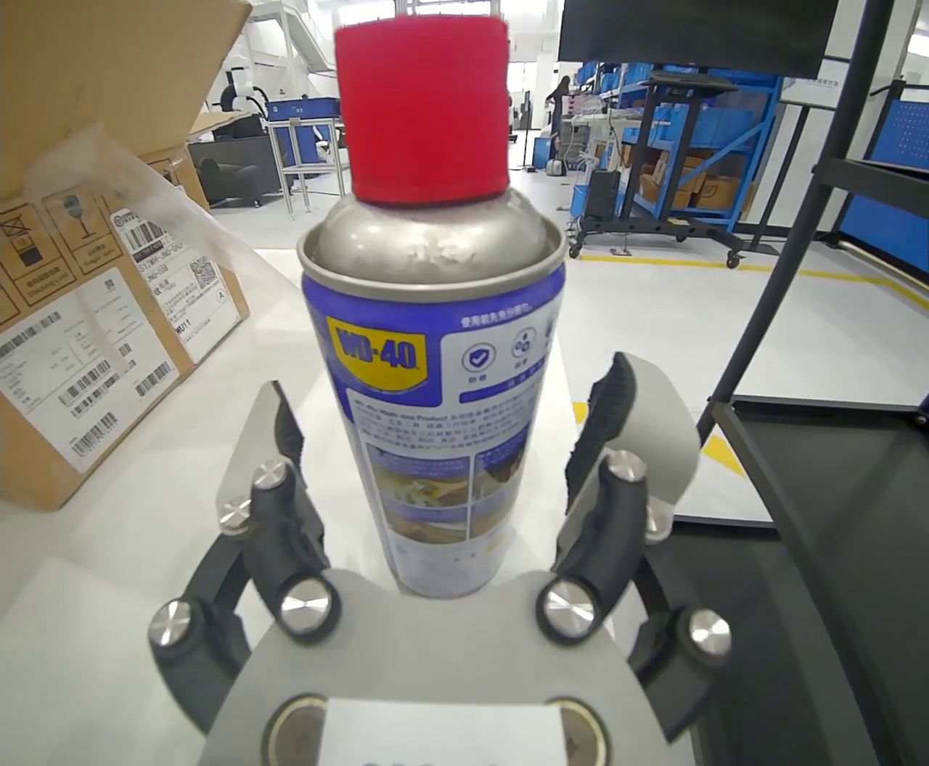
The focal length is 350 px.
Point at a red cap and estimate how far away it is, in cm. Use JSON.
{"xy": [424, 94], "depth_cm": 5.9}
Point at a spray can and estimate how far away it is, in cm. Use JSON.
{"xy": [433, 278], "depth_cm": 6.3}
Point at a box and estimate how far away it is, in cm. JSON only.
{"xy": [111, 312], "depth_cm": 21.9}
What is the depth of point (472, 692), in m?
0.049
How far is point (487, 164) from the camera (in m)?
0.066
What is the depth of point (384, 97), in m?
0.060
